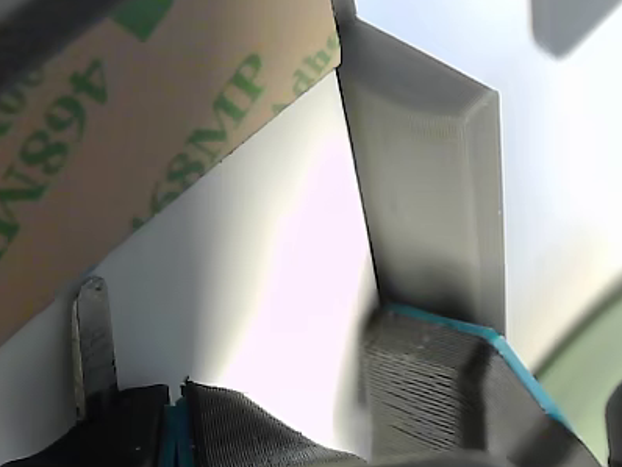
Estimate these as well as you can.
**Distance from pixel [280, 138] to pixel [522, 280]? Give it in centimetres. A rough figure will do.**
35

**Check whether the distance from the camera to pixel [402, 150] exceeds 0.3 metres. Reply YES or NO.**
NO.

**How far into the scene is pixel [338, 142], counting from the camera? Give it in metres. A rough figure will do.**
0.13

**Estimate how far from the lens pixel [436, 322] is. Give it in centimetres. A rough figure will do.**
14

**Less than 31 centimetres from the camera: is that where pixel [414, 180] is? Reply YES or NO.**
YES.

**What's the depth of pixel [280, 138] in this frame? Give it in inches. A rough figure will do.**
5

